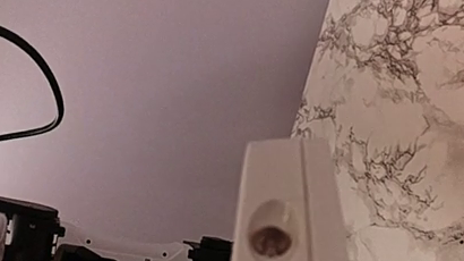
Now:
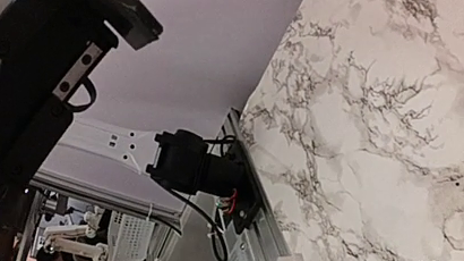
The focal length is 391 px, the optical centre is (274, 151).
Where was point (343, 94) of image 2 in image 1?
[349, 172]
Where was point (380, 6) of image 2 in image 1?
[369, 75]
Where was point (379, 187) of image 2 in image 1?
[392, 260]
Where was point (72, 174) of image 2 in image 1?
out of view
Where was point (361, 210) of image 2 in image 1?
out of view
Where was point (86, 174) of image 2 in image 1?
out of view
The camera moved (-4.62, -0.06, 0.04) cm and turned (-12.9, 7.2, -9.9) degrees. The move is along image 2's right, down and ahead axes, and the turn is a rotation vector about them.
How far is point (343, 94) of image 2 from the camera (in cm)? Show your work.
Match in image 1: (349, 172)
Lens distortion: small
With the camera's turn undone = (349, 172) rotated by (12.9, -7.2, 9.9) degrees = (302, 92)
Disparity in x = 302 - 343 = -41 px
Pixels from centre = 302 - 274 = 28 px
Depth = (focal length × move right - pixels from centre × move ahead) / disparity = (391 × (-4.62) - 28 × 0.04) / (-41) = (-1806.42 - 1.12) / (-41) = -1807.54 / (-41) = 44.1 cm
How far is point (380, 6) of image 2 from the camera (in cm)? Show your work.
Match in image 1: (369, 75)
Lens distortion: too large to triangulate
Estimated depth ≈ 43.3 cm
